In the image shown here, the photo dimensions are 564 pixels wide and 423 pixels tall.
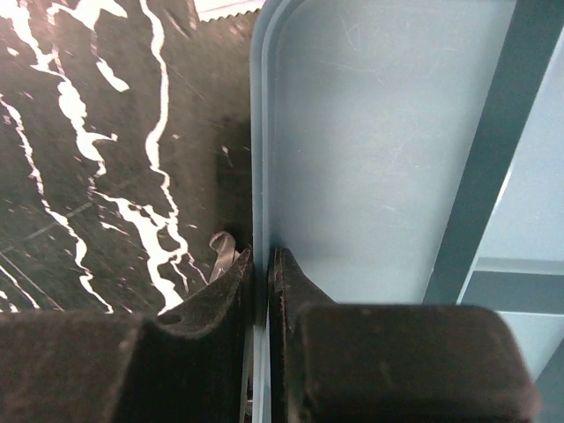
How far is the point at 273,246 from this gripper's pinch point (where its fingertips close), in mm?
5

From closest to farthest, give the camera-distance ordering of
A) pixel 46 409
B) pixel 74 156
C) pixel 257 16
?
pixel 46 409 → pixel 257 16 → pixel 74 156

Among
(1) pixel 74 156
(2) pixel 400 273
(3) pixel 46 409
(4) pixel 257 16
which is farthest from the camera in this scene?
(2) pixel 400 273

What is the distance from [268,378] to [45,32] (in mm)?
157

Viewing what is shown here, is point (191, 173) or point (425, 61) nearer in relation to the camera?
point (425, 61)

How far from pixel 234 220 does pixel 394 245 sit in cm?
6.9

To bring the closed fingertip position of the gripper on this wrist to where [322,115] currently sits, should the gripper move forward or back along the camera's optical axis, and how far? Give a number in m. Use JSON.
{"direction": "back", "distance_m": 0.027}

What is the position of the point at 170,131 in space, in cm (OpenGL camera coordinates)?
(-4.1, 3.1, -12.7)

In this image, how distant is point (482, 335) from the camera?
3.2cm

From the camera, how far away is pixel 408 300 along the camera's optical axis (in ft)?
0.541

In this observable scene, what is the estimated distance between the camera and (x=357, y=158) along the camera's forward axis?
0.426 feet

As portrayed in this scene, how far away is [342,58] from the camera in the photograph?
11.3 centimetres

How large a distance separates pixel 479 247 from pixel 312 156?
0.248 ft

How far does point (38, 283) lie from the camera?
0.546 feet

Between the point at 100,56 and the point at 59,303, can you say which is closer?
the point at 100,56

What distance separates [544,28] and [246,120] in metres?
0.096

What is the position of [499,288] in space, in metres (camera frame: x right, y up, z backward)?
(0.098, -0.033, -0.156)

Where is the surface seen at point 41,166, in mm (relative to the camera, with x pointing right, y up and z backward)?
(-95, 19, -136)

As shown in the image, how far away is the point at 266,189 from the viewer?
0.120 m

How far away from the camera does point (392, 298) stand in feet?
0.539

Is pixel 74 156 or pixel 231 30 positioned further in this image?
pixel 74 156

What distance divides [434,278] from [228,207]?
0.098 meters

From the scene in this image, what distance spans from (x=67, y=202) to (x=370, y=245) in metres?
0.129

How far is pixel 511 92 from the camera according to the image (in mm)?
113

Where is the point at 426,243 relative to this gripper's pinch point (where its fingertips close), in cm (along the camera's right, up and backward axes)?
(7.1, 0.4, 0.0)

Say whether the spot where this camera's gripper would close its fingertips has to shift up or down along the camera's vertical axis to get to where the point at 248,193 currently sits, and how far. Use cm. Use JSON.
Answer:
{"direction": "up", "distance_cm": 2.5}

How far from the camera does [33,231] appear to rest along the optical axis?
0.497ft
